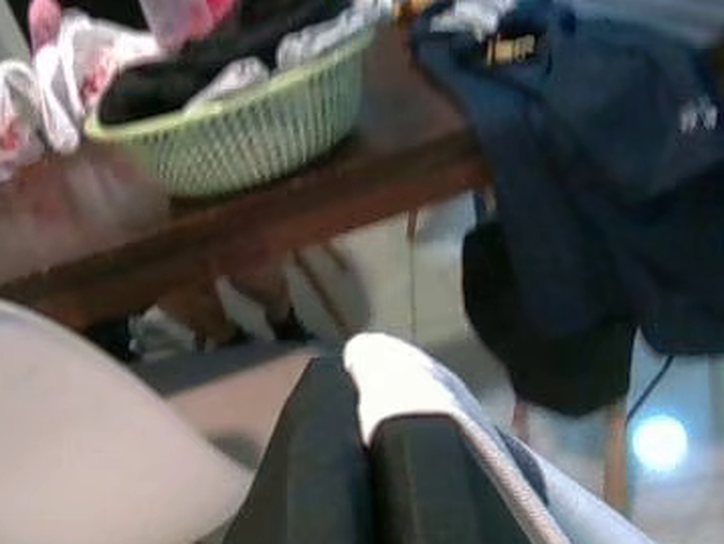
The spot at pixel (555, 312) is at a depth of 805 mm.
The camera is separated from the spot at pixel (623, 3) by 912 mm.
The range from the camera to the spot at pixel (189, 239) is 730 mm.
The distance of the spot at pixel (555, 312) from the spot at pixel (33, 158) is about 693 mm.
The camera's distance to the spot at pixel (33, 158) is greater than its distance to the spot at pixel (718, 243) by 292 mm.
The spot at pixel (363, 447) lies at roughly 81 mm from the camera.
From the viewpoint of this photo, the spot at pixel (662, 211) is 735 mm away.
